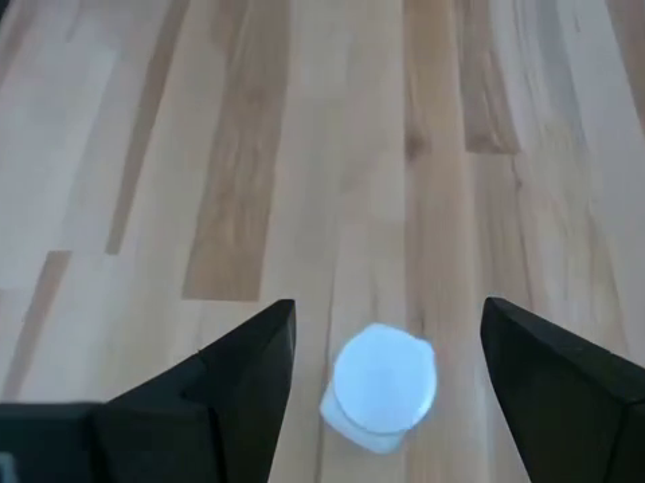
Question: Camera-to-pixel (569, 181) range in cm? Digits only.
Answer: 28.9

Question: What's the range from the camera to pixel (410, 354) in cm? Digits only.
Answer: 16.5

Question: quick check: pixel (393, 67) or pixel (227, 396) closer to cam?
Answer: pixel (227, 396)

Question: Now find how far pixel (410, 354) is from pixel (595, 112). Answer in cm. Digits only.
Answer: 26.5

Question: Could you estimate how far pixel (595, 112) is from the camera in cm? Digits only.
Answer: 31.3

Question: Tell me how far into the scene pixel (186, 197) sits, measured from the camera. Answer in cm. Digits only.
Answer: 29.2

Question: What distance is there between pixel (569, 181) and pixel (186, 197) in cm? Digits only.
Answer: 25.8

